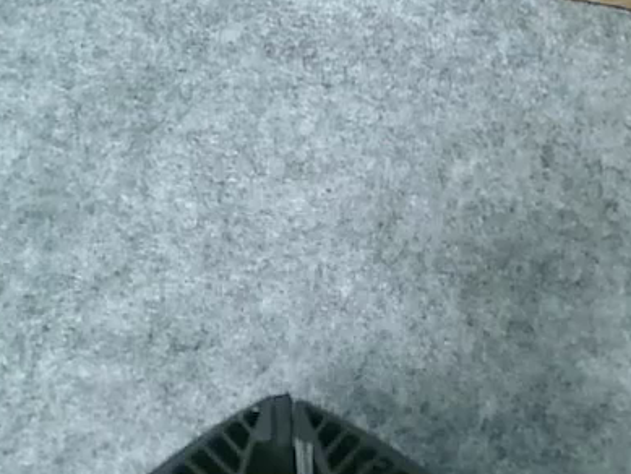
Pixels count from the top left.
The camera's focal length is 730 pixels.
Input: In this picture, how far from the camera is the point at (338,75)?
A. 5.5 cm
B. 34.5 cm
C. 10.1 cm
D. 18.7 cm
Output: D
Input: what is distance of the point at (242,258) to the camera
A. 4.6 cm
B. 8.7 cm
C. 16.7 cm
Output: C
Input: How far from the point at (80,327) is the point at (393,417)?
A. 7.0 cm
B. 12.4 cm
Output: A
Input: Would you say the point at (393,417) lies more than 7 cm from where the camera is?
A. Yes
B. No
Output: A
